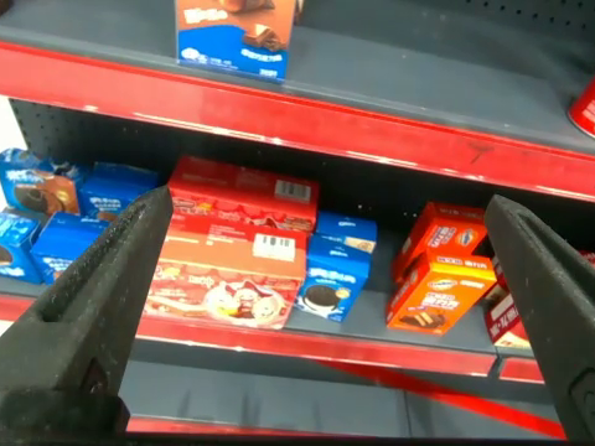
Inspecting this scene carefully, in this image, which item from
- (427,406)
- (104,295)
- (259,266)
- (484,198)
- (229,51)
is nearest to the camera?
(104,295)

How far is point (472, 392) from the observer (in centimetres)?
106.6

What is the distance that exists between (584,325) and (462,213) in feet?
2.02

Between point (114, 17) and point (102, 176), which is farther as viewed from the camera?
point (102, 176)

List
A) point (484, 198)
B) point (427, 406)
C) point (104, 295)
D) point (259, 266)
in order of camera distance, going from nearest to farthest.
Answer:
point (104, 295)
point (259, 266)
point (484, 198)
point (427, 406)

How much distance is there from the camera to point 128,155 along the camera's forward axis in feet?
2.46

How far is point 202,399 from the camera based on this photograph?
3.099 feet

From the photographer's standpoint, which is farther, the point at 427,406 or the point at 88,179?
the point at 427,406

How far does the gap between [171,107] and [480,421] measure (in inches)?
42.94

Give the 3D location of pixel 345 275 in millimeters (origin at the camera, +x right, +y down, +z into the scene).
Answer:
(75, 82, 637)

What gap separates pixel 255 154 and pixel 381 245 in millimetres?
308

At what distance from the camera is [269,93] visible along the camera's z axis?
0.34 m

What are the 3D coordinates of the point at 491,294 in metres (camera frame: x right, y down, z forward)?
(0.367, 0.135, 0.764)

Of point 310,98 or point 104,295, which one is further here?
point 310,98

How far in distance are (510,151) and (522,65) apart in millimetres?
176

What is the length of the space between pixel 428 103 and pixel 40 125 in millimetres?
674

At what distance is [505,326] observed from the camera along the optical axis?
70.3 centimetres

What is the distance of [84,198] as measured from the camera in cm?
67.8

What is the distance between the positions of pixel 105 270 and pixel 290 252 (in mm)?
526

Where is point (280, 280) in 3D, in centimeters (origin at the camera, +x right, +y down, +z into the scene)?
(-2.4, 8.3, 58.2)

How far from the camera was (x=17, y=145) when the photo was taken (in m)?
0.74

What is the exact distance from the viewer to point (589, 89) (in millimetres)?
389

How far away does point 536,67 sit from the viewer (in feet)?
1.55
